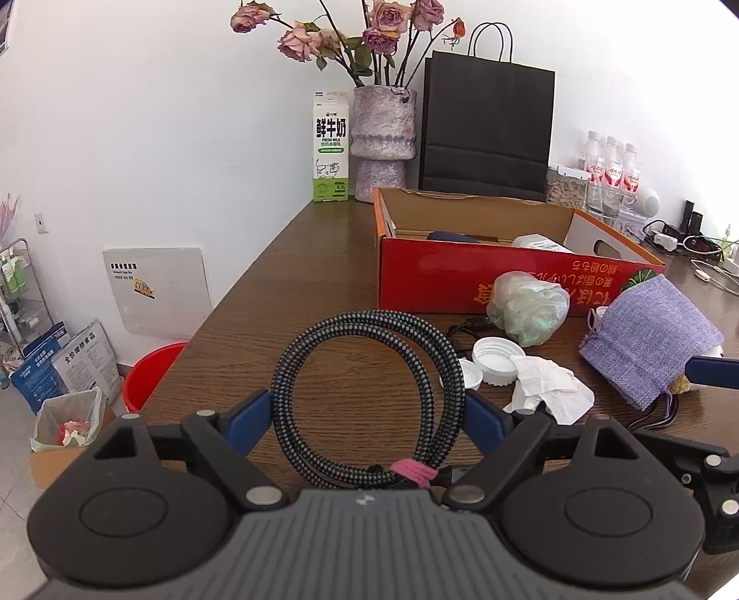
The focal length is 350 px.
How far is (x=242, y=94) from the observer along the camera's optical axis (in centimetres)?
67.9

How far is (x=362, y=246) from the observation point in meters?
0.466

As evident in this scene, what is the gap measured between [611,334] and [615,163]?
0.664 meters

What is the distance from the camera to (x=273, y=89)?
673mm

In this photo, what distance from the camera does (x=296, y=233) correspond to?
1.682ft

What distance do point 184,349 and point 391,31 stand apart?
0.551 metres

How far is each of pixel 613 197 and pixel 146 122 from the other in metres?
1.157

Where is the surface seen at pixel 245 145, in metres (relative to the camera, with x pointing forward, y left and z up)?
(0.741, 0.298, 0.375)

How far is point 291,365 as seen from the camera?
0.133 metres

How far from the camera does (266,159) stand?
75.8 centimetres

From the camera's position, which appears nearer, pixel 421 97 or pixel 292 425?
pixel 292 425

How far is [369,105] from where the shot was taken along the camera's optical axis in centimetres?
58.1

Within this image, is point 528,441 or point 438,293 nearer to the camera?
point 528,441

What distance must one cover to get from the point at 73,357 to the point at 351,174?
45.37 inches

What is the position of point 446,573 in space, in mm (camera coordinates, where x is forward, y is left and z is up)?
(38, -11, -40)

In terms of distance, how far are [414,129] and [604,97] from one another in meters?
0.513

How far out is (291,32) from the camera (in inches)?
17.10

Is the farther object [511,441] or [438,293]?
[438,293]

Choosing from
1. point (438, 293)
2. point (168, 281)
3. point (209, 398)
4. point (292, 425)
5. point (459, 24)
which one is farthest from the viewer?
point (168, 281)

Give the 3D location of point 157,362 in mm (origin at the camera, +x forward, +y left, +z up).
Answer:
(927, 661, -193)

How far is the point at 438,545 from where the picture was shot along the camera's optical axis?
0.145ft

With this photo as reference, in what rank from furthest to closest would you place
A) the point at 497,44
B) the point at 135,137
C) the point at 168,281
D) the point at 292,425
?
the point at 168,281 > the point at 135,137 > the point at 497,44 > the point at 292,425

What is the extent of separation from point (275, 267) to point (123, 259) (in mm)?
859
